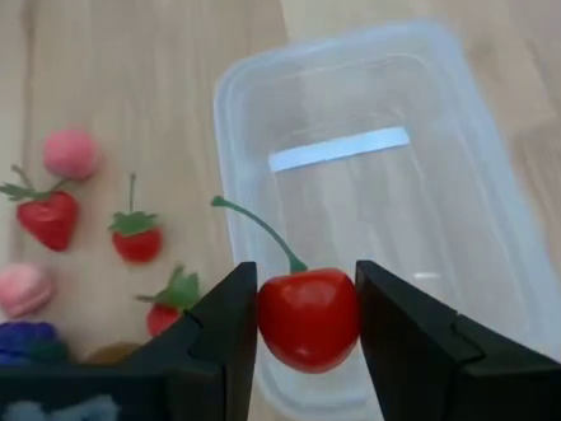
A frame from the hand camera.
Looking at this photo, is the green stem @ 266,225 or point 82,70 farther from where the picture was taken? Point 82,70 is deeper.
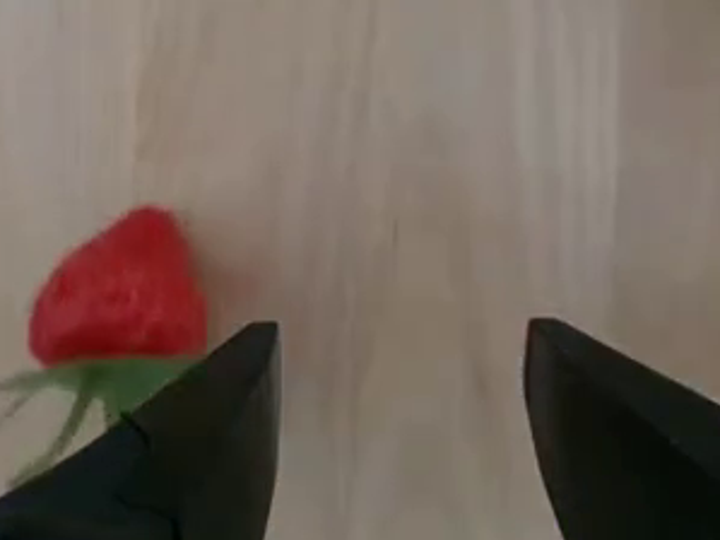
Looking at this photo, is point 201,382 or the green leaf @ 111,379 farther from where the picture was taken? The green leaf @ 111,379 is deeper.
